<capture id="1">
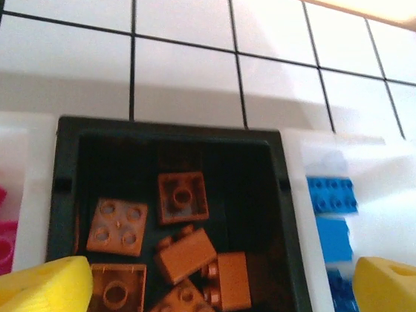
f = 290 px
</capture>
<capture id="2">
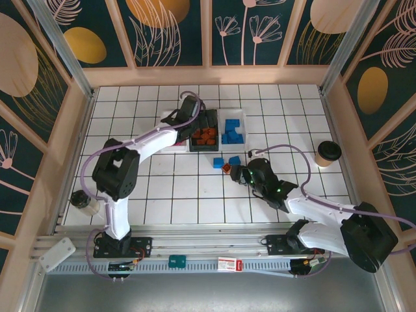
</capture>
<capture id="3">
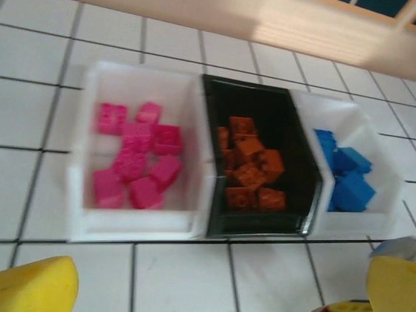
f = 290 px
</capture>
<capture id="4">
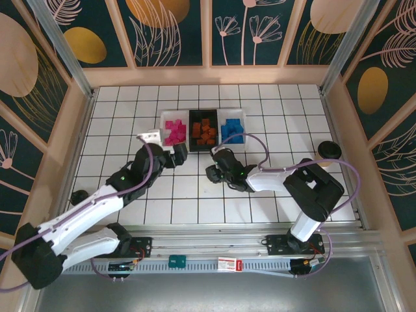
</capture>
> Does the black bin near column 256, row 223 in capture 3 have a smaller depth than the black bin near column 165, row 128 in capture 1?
no
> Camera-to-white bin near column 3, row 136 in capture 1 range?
13.3 cm
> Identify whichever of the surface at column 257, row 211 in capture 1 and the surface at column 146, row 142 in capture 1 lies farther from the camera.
the surface at column 257, row 211 in capture 1
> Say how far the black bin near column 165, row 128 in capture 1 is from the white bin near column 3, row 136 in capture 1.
7.3 cm
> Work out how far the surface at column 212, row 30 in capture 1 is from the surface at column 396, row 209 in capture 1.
23.2 cm
